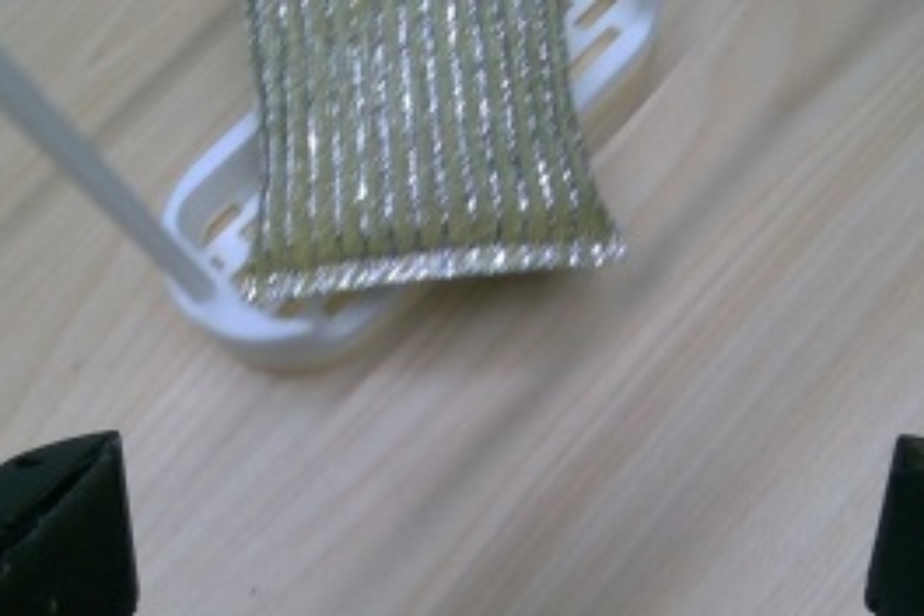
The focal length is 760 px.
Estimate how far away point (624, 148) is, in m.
0.221
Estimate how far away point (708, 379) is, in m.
0.201
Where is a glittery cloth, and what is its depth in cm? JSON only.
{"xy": [421, 148], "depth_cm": 19.6}
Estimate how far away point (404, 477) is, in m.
0.205
